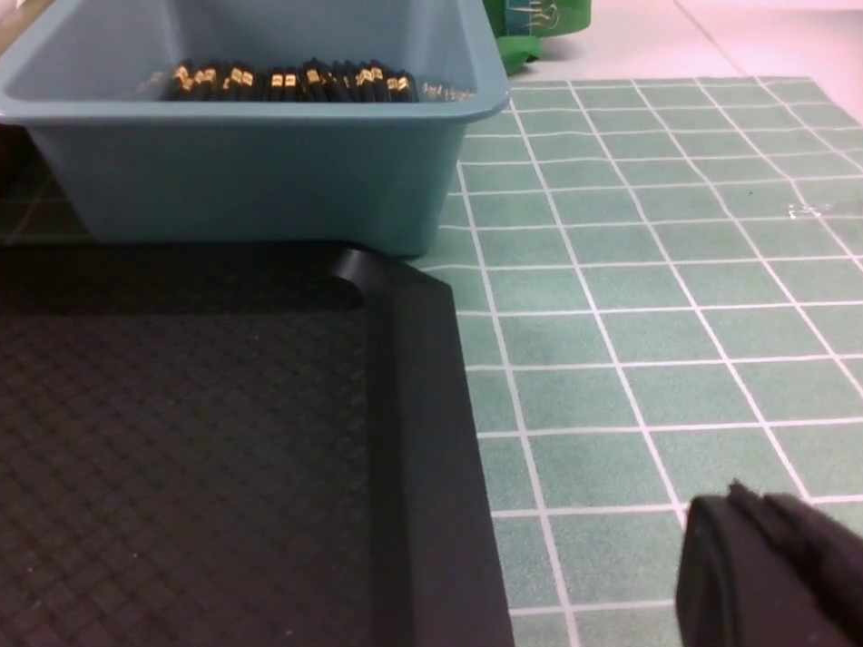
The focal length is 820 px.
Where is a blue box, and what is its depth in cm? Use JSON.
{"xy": [254, 172], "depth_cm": 37.3}
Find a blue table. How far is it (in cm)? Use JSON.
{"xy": [708, 299], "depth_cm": 41.1}
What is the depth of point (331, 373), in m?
0.35
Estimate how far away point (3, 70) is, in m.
0.37
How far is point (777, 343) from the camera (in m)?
0.39
